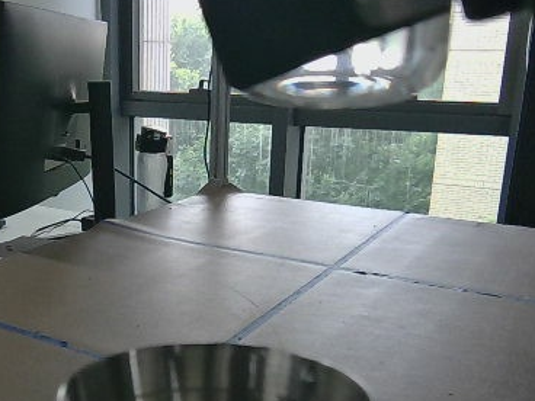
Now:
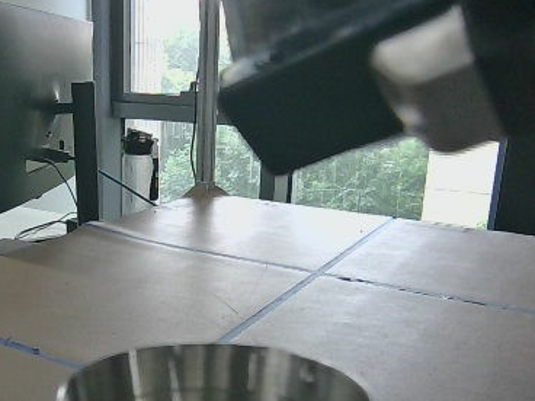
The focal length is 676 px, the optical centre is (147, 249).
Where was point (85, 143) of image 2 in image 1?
[102, 141]
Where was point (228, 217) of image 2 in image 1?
[242, 213]
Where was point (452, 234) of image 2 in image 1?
[464, 228]
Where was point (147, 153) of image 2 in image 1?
[161, 151]
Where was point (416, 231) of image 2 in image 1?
[428, 226]
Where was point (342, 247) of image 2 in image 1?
[356, 242]
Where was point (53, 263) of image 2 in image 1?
[73, 260]
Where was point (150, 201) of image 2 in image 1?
[164, 198]
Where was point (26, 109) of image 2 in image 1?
[45, 109]
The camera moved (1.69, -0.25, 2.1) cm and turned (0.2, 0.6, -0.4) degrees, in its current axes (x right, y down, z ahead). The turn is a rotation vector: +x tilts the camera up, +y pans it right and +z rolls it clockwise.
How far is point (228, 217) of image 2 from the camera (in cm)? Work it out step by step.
In image 1: (242, 213)
Lens distortion: small
Corrected for the turn = (242, 213) rotated by (-0.2, -0.6, 0.4) degrees = (235, 216)
Parallax in x = 235 − 228 = 7 px, too small to triangulate
Depth ≈ 121.6 cm
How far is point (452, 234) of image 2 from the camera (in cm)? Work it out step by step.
In image 1: (464, 228)
Lens distortion: small
Corrected for the turn = (464, 228) rotated by (-0.2, -0.6, 0.4) degrees = (456, 233)
Parallax in x = 456 − 452 = 4 px, too small to triangulate
Depth ≈ 111.1 cm
